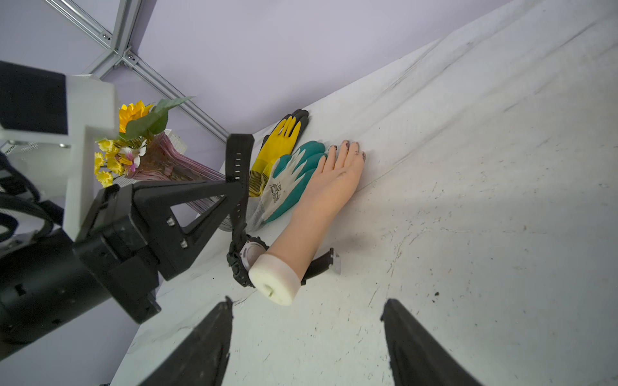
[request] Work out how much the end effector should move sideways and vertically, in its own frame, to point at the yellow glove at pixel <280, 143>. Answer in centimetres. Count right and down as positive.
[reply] (-6.2, 4.9)
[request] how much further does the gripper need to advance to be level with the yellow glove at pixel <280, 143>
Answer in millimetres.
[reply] 428
